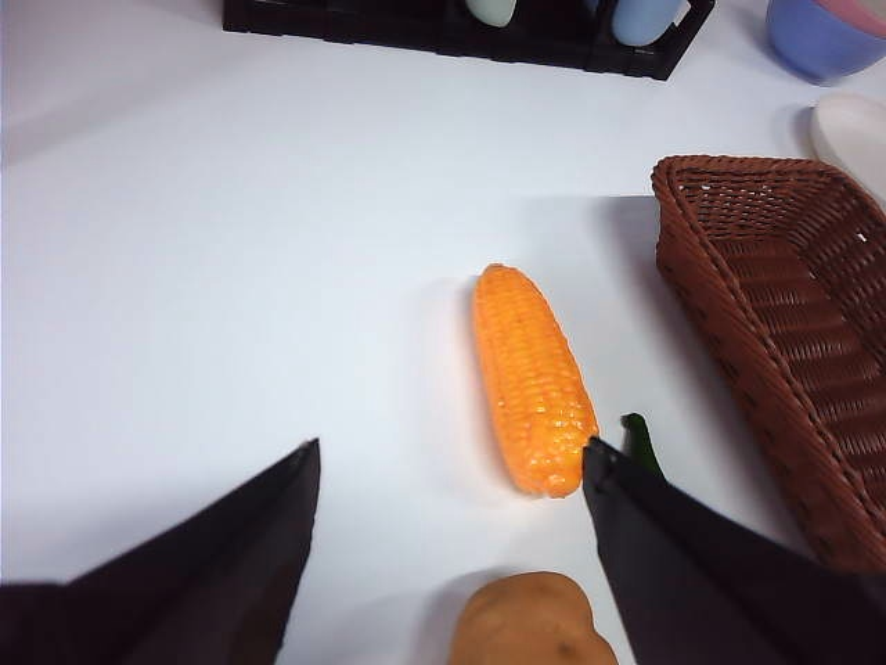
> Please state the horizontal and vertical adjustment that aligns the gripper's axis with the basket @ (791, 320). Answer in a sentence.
To line the gripper up with the basket @ (791, 320) in its own frame, it should move 9.0 inches right and 2.8 inches down.
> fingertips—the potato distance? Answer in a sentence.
Right now, the potato is 5.2 inches from the gripper tips.
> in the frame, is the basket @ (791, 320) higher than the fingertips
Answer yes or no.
Yes.
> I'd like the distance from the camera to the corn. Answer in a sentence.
Judging by eye, the corn is 12.0 inches from the camera.
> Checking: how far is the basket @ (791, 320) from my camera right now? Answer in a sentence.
The estimated depth of the basket from the camera is 16.9 inches.
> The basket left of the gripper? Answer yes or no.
no
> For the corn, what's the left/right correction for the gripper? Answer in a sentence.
To line the gripper up with the corn, it needs to move 1.5 inches right.
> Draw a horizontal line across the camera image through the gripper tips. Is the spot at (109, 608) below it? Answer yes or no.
Yes.
